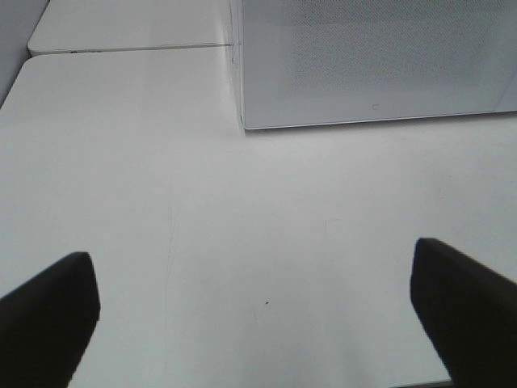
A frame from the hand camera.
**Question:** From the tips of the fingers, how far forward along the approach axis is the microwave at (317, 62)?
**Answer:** Around 36.2 cm.

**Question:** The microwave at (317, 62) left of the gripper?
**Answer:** No.

